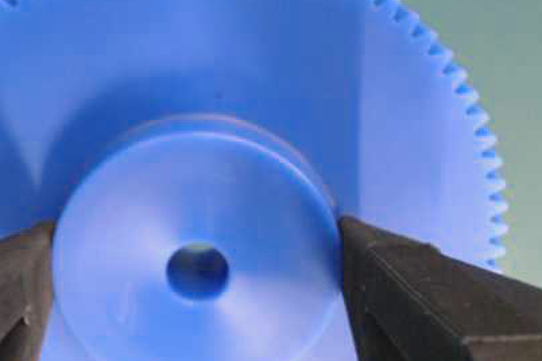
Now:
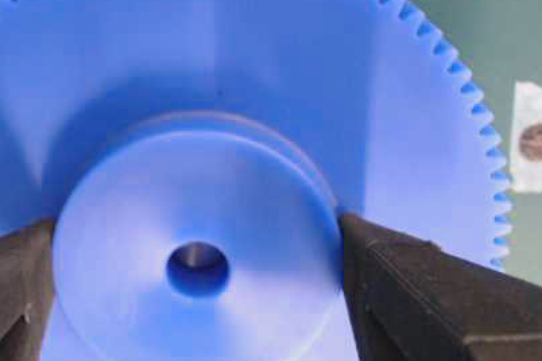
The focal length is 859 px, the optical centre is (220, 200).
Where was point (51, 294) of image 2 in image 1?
moved
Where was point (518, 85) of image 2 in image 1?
hidden
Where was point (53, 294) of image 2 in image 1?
moved
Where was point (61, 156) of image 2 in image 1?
moved
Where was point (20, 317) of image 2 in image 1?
on the gripper
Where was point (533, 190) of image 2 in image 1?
hidden
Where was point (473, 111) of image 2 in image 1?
moved
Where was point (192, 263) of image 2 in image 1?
moved
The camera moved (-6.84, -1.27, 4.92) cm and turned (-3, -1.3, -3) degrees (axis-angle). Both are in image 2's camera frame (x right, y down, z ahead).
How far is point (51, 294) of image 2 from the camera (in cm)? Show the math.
Same point in image 1: it moved, so can't triangulate
Depth ≈ 16.3 cm
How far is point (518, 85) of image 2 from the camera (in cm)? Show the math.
Same point in image 1: hidden, so can't triangulate
Depth ≈ 24.2 cm
